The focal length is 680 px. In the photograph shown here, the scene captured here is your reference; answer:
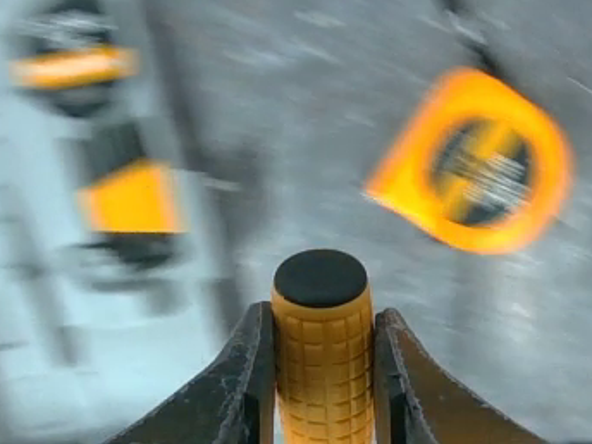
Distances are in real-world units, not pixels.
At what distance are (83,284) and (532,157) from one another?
0.184 m

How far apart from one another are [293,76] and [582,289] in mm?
142

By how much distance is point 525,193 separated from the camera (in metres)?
0.238

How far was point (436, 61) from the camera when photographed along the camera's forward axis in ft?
0.840

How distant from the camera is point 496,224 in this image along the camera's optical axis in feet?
0.793

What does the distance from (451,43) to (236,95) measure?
86mm

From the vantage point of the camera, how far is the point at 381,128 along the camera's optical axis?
264mm

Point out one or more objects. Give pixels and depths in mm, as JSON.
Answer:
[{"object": "orange-handled screwdriver", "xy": [324, 422], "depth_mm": 142}]

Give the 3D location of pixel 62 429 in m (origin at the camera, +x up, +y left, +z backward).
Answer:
(-0.093, 0.104, -0.306)

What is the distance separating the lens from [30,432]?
0.308 m

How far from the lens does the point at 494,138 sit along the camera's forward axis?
0.237 meters

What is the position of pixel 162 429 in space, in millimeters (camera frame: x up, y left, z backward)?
(-26, 16, -83)

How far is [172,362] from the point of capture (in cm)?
29.1

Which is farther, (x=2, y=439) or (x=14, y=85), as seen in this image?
(x=2, y=439)

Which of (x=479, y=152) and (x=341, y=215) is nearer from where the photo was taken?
(x=479, y=152)

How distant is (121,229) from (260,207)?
5.6 cm

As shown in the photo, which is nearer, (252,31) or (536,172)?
(536,172)

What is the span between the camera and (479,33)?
25.1 cm
